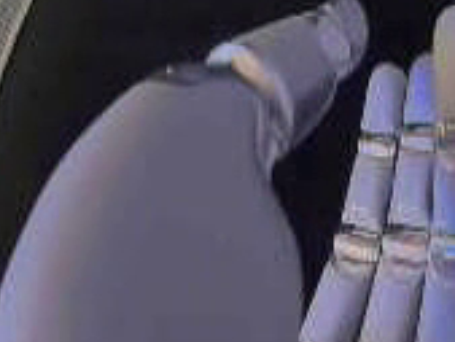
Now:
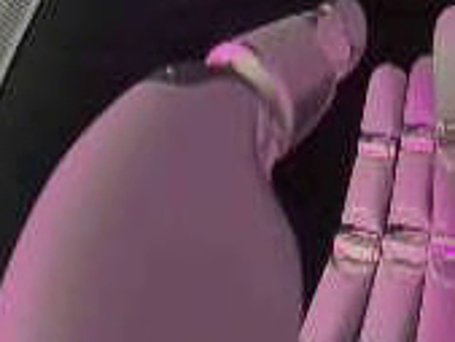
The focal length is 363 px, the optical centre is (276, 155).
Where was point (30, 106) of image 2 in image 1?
[30, 99]
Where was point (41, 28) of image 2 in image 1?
[37, 21]
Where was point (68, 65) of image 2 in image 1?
[66, 55]
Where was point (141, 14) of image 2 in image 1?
out of view
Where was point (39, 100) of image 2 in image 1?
[38, 92]
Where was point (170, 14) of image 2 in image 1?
out of view
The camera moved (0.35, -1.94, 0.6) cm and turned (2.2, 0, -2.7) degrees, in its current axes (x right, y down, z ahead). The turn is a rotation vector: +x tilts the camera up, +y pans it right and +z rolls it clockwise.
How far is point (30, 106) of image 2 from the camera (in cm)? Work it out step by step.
Same point in image 1: (30, 99)
Lens distortion: too large to triangulate
Estimated depth ~ 117.8 cm
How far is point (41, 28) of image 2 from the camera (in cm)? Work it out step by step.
Same point in image 1: (37, 21)
Lens distortion: too large to triangulate
Estimated depth ~ 134.9 cm
